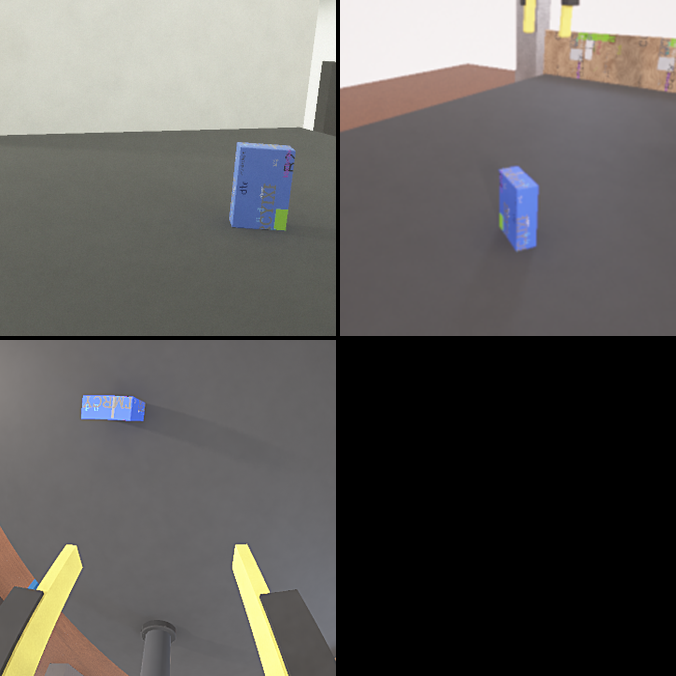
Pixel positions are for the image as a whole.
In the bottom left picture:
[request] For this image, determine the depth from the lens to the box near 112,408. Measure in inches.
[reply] Approximately 9.8 inches
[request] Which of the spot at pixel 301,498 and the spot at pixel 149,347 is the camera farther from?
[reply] The spot at pixel 301,498
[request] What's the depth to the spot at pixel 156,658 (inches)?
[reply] Approximately 16.2 inches
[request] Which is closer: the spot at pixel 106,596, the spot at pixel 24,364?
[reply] The spot at pixel 24,364
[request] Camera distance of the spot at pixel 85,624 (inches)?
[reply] Approximately 21.0 inches
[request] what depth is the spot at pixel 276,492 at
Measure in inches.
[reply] Approximately 14.8 inches
